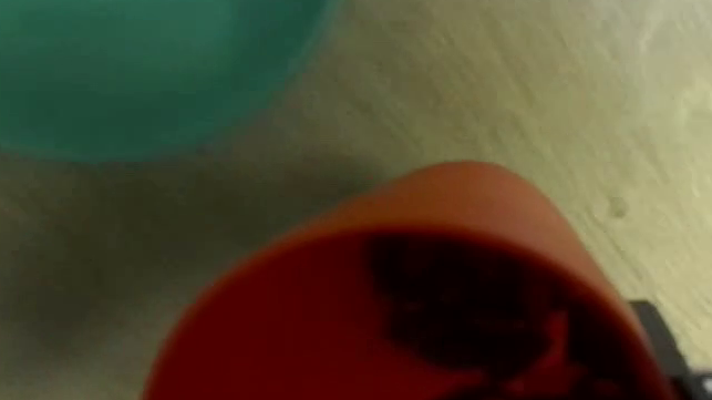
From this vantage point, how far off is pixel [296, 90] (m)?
0.289
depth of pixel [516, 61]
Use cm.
27.9
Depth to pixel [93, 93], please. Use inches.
10.0
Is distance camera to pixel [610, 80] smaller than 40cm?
yes
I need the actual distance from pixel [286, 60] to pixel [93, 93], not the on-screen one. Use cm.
6.8
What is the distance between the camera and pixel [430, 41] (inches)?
11.0
